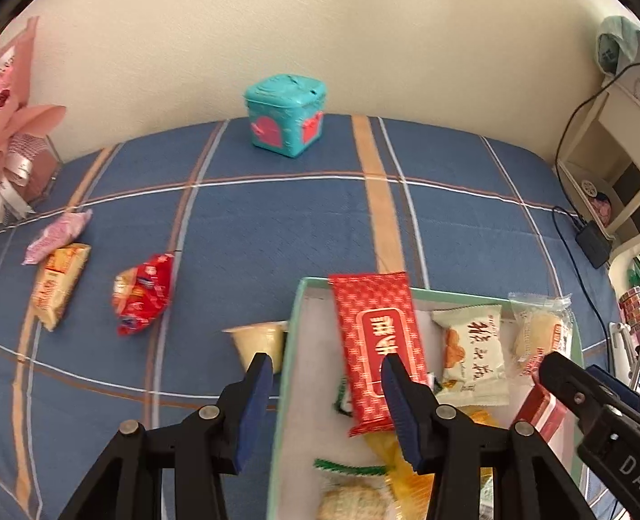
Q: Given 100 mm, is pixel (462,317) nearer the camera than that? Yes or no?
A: No.
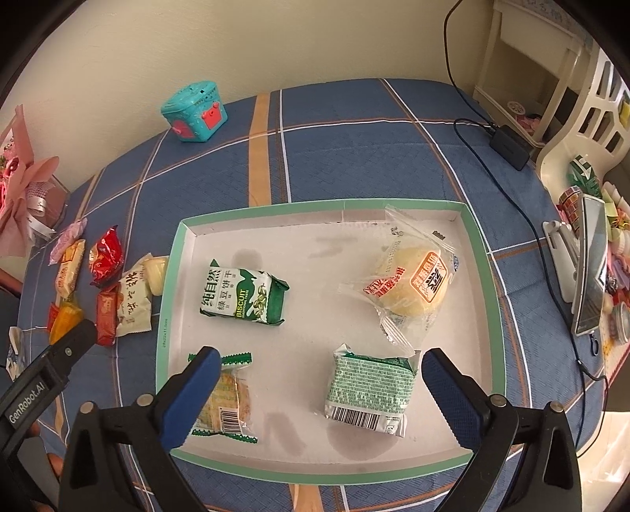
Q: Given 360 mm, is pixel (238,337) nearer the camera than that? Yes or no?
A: Yes.
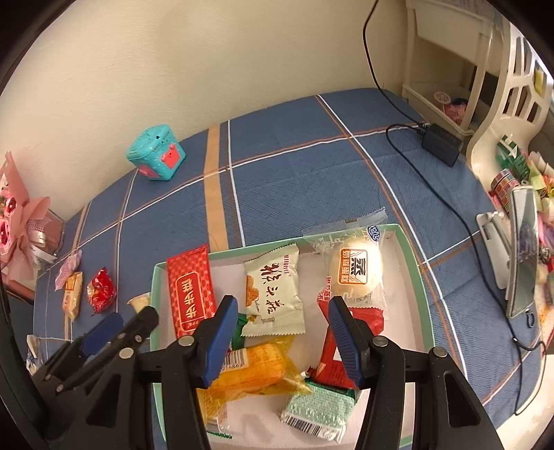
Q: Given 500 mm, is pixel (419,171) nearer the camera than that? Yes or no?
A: Yes.
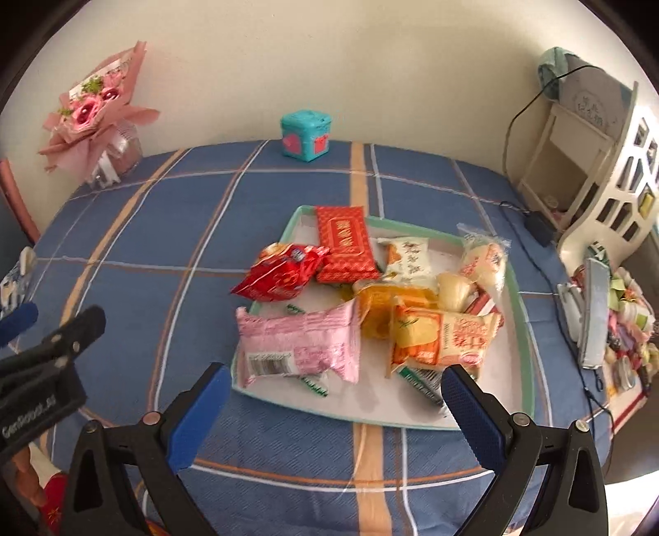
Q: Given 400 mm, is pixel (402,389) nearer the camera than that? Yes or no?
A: Yes.
